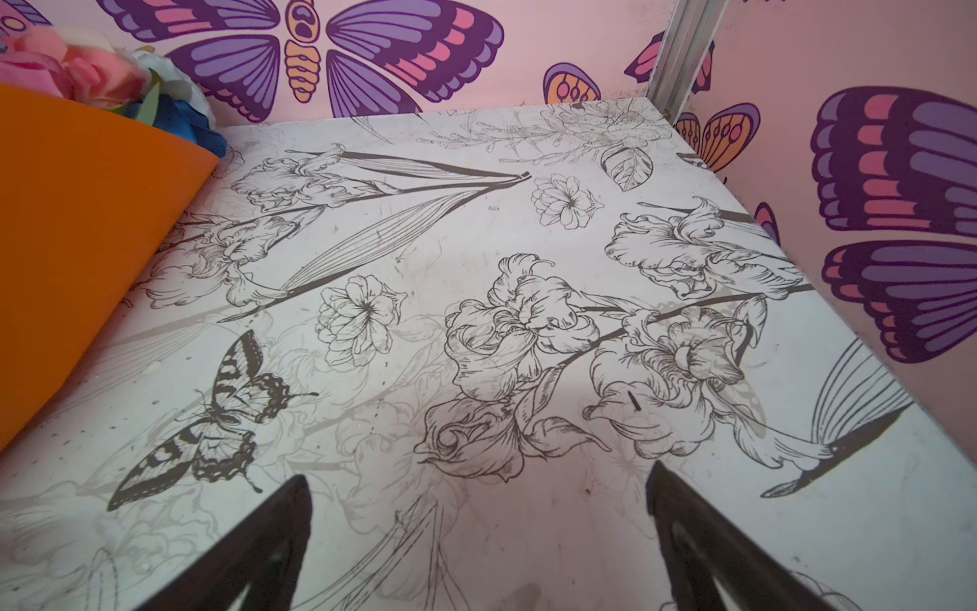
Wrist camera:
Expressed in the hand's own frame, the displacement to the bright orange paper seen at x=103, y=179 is 21.6 cm to the left, 5.5 cm up and 14.8 cm forward.
